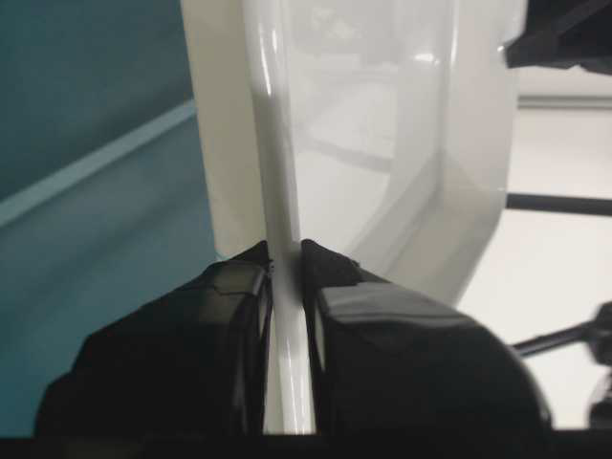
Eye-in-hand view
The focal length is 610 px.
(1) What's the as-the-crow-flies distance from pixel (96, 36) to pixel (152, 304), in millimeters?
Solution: 345
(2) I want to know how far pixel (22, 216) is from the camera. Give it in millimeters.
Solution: 364
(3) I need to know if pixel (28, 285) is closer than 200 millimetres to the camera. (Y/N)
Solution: N.
